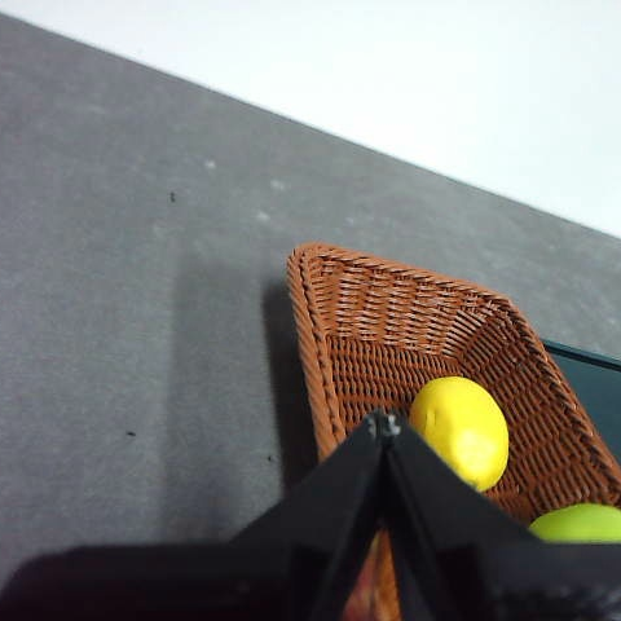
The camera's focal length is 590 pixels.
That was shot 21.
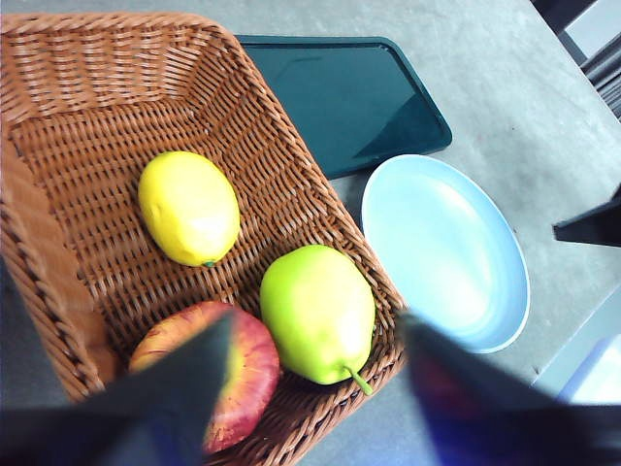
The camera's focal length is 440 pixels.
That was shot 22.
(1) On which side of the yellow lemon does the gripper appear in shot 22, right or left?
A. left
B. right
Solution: B. right
